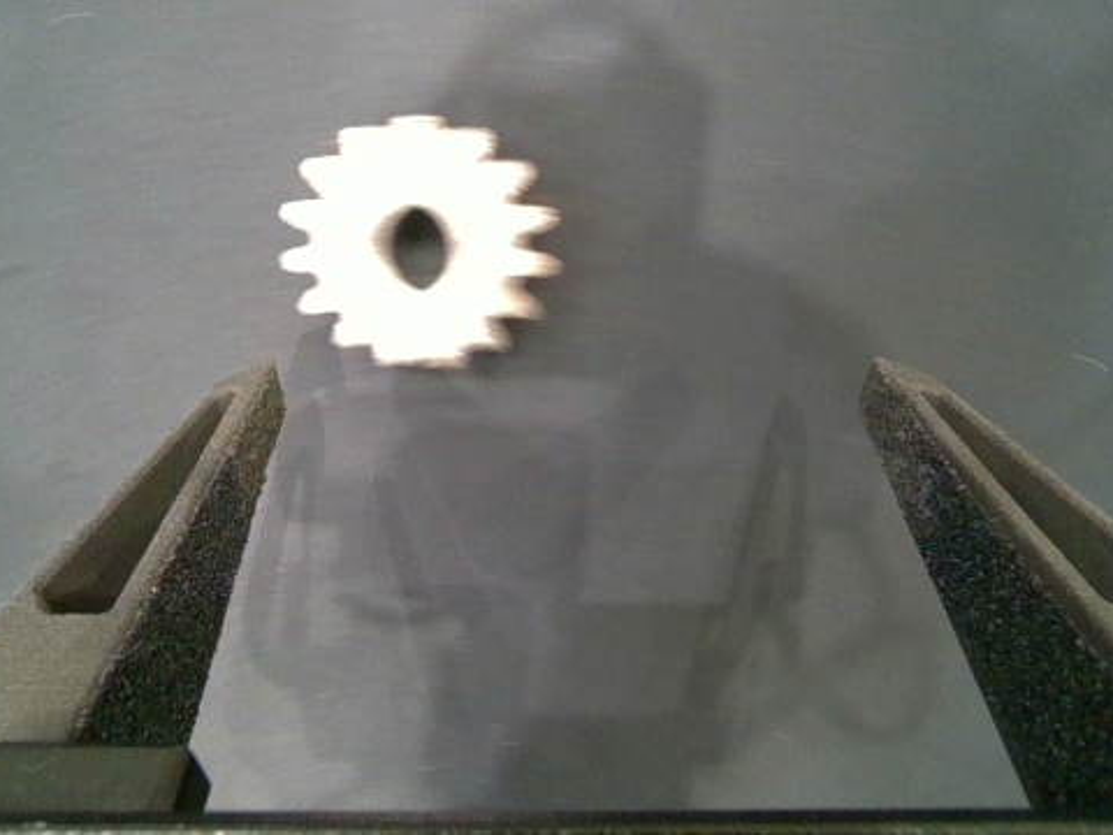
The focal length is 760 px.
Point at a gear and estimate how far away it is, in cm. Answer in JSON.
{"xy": [411, 170], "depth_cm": 12.5}
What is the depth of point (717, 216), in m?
0.147
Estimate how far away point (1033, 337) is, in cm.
15.2
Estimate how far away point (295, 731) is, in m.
0.197
